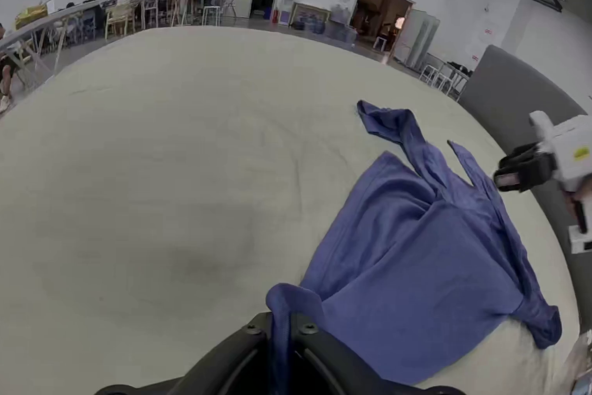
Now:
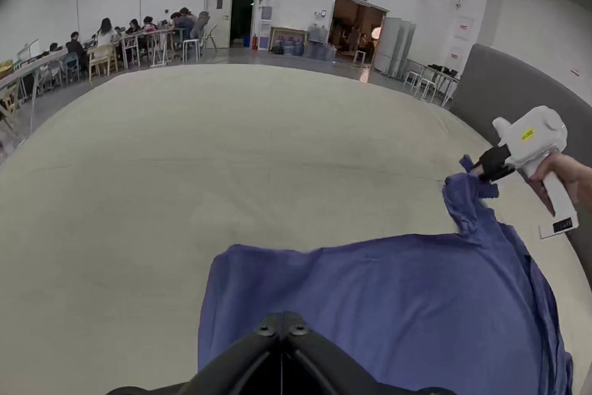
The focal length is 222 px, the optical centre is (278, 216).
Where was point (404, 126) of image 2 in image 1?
[410, 101]
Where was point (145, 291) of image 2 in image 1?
[187, 165]
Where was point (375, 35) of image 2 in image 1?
[398, 24]
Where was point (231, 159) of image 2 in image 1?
[261, 94]
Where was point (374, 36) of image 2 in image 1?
[397, 26]
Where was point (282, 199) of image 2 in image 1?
[302, 123]
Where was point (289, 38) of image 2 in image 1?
[311, 16]
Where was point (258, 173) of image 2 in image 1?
[283, 105]
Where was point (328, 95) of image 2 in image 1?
[344, 65]
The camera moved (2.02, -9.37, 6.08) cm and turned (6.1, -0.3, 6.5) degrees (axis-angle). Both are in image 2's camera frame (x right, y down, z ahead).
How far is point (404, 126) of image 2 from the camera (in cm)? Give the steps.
In image 1: (410, 101)
Lens distortion: too large to triangulate
Depth ≈ 56.2 cm
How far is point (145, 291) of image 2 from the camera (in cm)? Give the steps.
In image 1: (187, 165)
Lens distortion: too large to triangulate
Depth ≈ 18.1 cm
